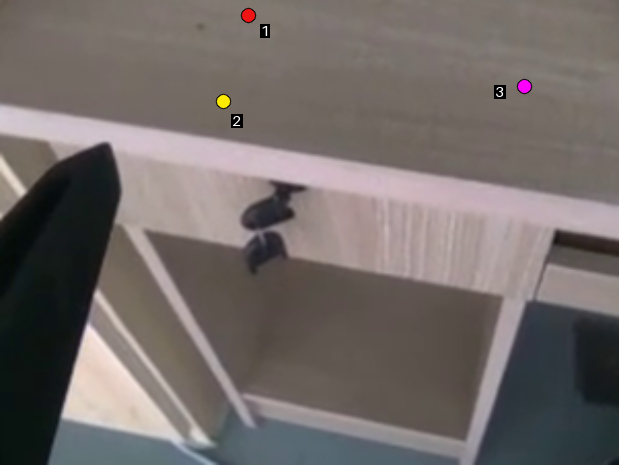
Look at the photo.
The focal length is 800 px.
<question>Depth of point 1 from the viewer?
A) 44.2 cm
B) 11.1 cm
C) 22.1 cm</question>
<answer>A</answer>
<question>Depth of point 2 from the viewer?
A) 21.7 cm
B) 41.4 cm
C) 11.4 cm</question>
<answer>B</answer>
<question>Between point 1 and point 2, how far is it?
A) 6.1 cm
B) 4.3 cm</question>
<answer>A</answer>
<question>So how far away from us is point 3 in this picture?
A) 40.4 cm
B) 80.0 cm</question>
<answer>A</answer>
